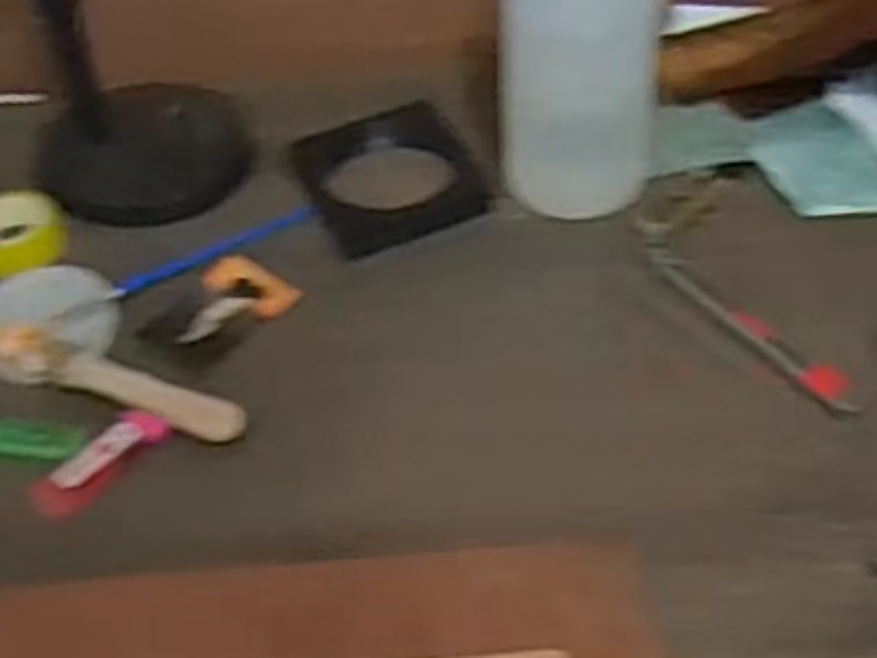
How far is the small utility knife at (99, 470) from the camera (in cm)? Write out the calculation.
Edge pixels: (38, 512), (156, 418)
Actual span across the line of sight ≈ 7.1 cm
Apparent span = √((156 - 38)² + (512 - 418)²) = 151 px
Focal length ≈ 1290 px
Distance = focal length × actual span / apparent span = 1290 × 7.1 / 151 = 60.7 cm
